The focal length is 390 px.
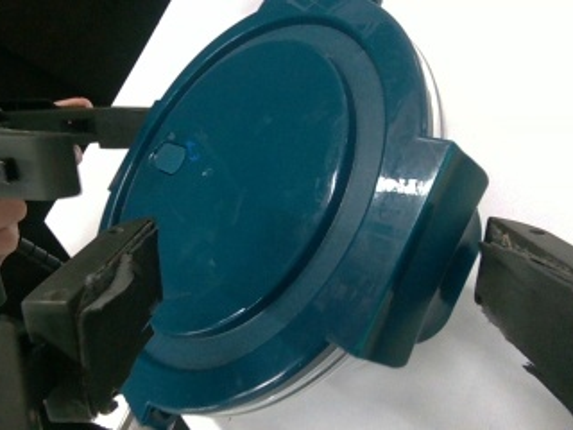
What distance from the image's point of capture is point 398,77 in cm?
10.0

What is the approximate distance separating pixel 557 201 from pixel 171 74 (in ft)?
1.054

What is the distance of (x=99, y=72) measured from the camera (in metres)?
1.069

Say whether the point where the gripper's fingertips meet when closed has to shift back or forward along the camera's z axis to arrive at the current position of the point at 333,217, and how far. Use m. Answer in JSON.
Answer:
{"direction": "back", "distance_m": 0.022}

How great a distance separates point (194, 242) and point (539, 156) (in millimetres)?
123

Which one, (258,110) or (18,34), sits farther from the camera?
(18,34)

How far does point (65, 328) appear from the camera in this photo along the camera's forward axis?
0.202 ft

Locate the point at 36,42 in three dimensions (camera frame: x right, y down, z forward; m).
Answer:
(-0.636, -0.440, 0.978)

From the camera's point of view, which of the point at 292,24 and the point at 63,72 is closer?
the point at 292,24

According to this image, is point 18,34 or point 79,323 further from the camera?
point 18,34

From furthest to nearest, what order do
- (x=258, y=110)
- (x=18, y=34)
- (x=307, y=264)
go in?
(x=18, y=34) > (x=258, y=110) > (x=307, y=264)

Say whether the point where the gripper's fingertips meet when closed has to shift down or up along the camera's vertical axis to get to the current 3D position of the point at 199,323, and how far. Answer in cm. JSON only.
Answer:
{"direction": "down", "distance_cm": 2.5}

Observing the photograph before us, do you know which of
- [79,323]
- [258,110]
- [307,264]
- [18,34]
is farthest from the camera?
[18,34]

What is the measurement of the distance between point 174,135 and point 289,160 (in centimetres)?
6.9

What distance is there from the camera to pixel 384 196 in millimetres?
78

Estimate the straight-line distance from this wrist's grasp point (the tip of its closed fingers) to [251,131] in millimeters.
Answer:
43

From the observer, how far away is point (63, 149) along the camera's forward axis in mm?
134

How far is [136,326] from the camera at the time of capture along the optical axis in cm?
7.9

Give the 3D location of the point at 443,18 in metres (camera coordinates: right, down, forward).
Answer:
(0.074, -0.093, 0.183)

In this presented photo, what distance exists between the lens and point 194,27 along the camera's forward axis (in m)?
0.357

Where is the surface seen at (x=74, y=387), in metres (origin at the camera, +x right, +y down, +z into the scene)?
(-0.035, 0.029, 0.064)

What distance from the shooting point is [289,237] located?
10.4 centimetres

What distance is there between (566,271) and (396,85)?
53 millimetres

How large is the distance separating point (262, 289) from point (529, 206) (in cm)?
9.7

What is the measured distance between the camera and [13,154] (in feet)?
0.433

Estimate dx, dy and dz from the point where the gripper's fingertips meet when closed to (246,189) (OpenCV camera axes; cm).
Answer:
(-2.1, -1.5, 0.9)

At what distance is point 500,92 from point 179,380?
0.156 meters
